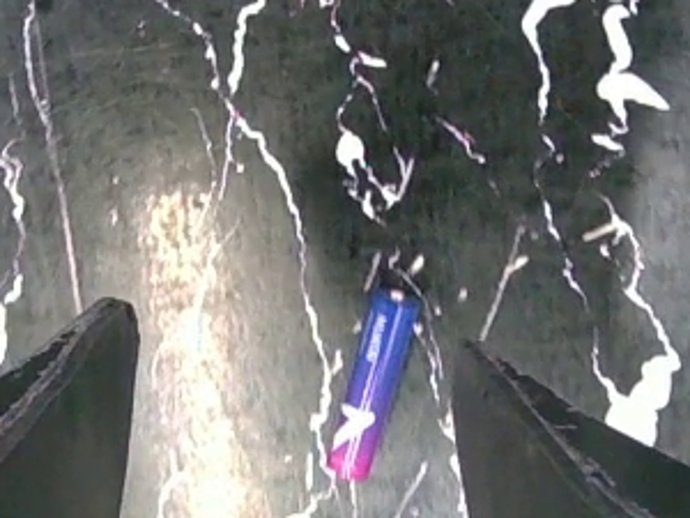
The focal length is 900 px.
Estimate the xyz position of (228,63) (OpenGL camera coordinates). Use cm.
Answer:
(-2.5, 4.2, -19.2)

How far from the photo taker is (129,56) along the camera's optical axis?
19.4 centimetres

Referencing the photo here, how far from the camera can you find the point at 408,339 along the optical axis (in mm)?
193

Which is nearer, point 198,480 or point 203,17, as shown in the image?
point 203,17

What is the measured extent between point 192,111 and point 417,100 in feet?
0.161

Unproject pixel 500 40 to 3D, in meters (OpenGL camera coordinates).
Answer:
(0.031, 0.044, -0.183)

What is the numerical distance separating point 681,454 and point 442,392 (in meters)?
0.053

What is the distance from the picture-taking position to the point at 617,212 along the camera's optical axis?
0.188 metres

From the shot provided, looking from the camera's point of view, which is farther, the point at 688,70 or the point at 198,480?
the point at 198,480

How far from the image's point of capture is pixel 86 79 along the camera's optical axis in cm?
19.7

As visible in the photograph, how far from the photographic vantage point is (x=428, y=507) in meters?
0.210

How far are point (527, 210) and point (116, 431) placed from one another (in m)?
0.098

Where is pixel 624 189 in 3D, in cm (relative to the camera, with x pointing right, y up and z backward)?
(5.7, 1.4, -18.7)

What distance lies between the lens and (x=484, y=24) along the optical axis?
0.599ft

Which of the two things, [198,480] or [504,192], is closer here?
[504,192]

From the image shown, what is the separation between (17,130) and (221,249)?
0.179 feet

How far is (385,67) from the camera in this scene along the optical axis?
18.7cm

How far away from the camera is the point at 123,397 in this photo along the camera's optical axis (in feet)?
0.458

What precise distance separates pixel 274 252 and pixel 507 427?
10.0 cm

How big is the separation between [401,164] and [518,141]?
25 millimetres

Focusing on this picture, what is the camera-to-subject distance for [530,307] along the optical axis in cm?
19.5
